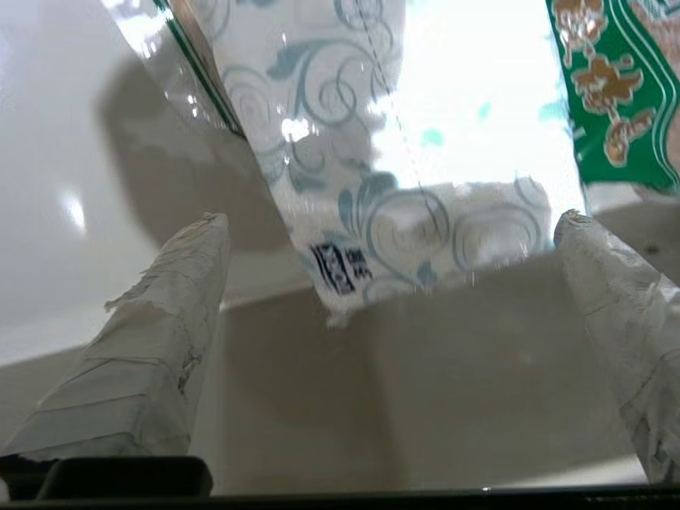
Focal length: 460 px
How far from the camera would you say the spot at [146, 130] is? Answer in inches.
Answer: 9.3 inches
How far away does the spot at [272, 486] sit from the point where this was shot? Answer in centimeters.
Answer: 19.9 centimeters
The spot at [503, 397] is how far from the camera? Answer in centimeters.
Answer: 20.0 centimeters
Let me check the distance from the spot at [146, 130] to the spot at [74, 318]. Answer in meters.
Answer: 0.137 meters
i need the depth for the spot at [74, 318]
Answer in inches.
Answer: 11.5 inches
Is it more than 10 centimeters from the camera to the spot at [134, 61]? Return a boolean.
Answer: true
